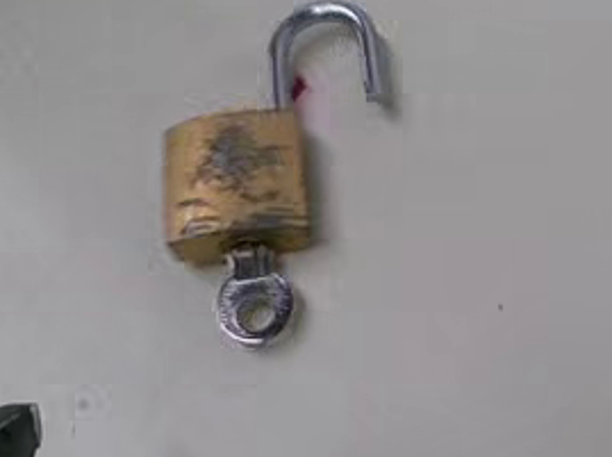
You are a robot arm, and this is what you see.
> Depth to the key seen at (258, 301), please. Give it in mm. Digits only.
144
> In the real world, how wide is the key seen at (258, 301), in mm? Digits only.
12
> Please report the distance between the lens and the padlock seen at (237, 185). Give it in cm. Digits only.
14.2
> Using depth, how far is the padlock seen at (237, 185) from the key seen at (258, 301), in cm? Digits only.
1.9
